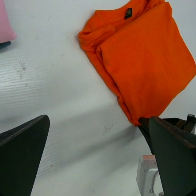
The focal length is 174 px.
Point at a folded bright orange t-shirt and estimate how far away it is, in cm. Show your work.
Position in the image: (142, 61)
Opposite edges: (116, 9), (168, 104)
Apparent size = √((168 - 116)² + (104 - 9)²) = 108 px
True size ≈ 22.1 cm
Depth = focal length × true size / apparent size = 174 × 22.1 / 108 = 35.6 cm
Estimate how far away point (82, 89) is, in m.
0.28
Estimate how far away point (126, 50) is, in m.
0.30
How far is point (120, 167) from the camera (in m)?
0.33
